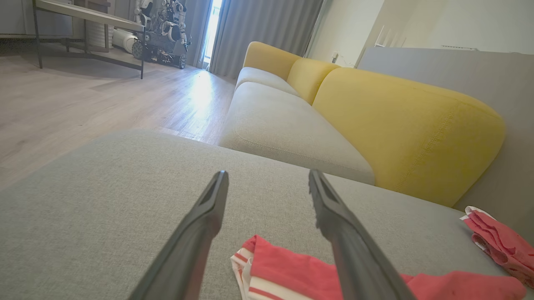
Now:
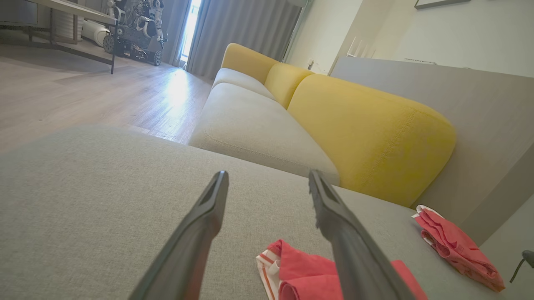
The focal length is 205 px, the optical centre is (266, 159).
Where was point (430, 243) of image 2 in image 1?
[483, 248]
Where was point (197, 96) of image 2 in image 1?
[221, 96]
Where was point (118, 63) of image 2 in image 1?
[147, 68]
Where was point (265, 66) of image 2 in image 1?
[287, 63]
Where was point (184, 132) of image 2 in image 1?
[211, 133]
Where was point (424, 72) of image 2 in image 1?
[465, 59]
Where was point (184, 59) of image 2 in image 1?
[207, 60]
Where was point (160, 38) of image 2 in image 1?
[184, 41]
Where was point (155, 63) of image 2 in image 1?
[180, 66]
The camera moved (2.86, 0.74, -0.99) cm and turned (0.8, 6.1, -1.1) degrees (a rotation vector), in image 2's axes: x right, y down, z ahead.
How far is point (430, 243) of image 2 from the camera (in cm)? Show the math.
In image 1: (483, 248)
Lens distortion: too large to triangulate
Depth by eye ≈ 43.6 cm
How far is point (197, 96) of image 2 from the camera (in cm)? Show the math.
In image 1: (221, 96)
Lens distortion: small
With the camera's turn undone = (221, 96) rotated by (-0.8, -6.1, 1.1) degrees = (199, 96)
Disparity in x = 199 - 197 = 2 px, too small to triangulate
Depth by eye ≈ 227.0 cm
